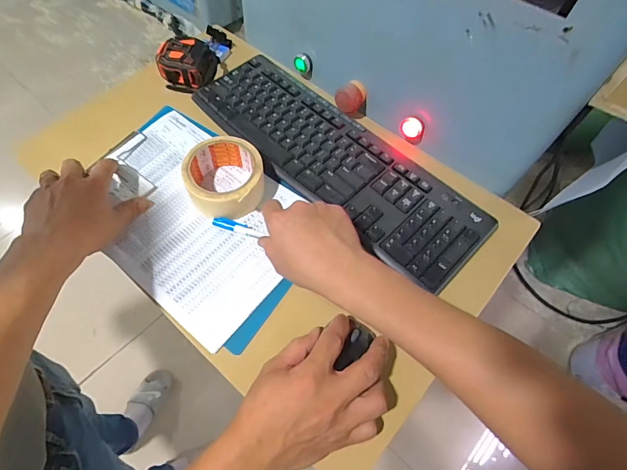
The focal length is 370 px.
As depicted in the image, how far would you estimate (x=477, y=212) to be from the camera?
467 millimetres

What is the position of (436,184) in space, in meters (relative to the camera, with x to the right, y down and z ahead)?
(0.157, -0.065, 0.488)

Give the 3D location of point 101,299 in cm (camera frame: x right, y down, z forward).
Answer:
(-83.1, 25.4, 140.6)

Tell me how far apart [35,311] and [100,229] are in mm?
120

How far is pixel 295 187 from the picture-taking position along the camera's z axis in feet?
1.588

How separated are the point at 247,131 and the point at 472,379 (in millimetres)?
400

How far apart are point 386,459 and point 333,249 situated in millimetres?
1263

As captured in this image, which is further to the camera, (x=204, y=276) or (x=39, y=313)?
(x=204, y=276)

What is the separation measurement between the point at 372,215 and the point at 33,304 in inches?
13.79

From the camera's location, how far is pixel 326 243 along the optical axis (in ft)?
1.157

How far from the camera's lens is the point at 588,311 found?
1.668 m

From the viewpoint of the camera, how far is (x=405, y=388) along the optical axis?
0.386m

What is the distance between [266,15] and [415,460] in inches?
56.00

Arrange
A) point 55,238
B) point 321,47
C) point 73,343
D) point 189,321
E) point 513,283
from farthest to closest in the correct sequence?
point 513,283 > point 73,343 > point 321,47 > point 189,321 > point 55,238

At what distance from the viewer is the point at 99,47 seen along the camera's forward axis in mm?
2327

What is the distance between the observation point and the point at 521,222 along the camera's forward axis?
480 mm

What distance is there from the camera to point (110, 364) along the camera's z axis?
1.351m

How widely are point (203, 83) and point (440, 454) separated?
141.2 centimetres

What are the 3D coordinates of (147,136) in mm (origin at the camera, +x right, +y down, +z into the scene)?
(-237, -141, 516)

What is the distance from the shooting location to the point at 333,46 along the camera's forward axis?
21.97 inches

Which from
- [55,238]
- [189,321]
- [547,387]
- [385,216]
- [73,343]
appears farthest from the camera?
[73,343]

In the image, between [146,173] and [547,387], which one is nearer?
[547,387]

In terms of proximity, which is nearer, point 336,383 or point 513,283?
point 336,383
